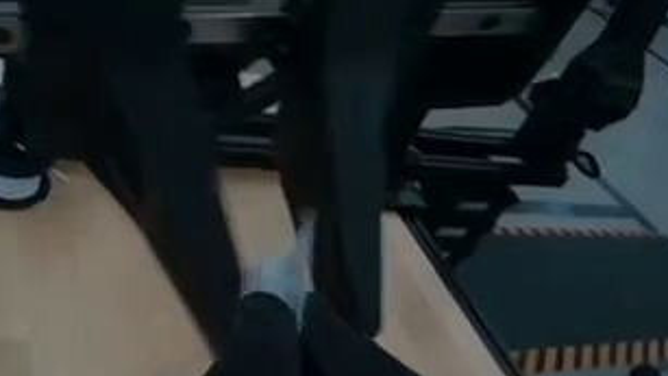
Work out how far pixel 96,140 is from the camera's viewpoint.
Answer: Maybe 0.5 ft.
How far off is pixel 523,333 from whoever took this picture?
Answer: Depth: 5.9 ft.
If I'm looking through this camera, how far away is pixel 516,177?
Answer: Maybe 2.9 ft.
